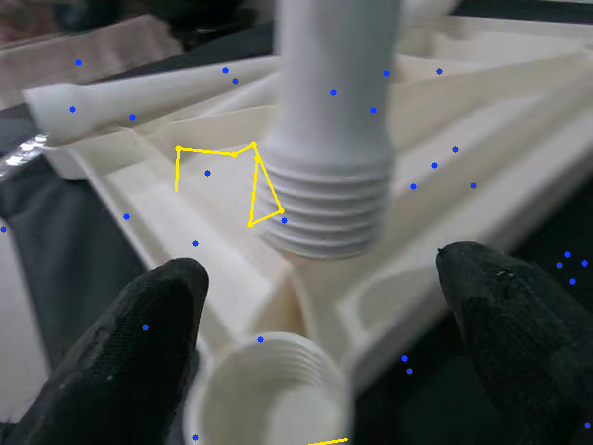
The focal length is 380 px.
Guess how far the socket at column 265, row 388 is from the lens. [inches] The camera is 5.3 inches from the socket at column 265, row 388.
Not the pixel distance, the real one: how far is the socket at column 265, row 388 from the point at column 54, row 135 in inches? I get 12.4 inches.
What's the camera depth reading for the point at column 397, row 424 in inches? Looks like 5.7 inches.
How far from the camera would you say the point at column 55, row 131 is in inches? Its depth is about 13.0 inches.
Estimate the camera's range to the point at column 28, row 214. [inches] That's 12.9 inches.
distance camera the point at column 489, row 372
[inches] The point at column 489, row 372 sits about 3.0 inches away.
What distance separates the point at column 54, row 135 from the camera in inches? 13.1 inches.
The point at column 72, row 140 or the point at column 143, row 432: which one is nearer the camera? The point at column 143, row 432 is nearer the lens.
